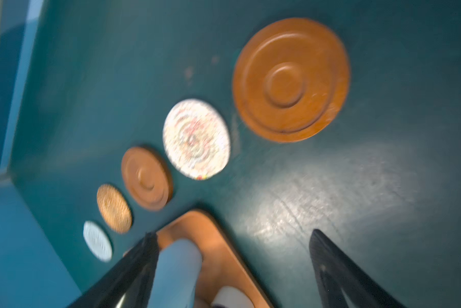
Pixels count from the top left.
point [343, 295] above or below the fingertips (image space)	below
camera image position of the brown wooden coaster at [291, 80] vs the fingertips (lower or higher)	higher
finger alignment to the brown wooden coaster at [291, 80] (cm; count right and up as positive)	(6.3, 6.1)
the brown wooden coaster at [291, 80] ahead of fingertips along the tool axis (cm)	11.7
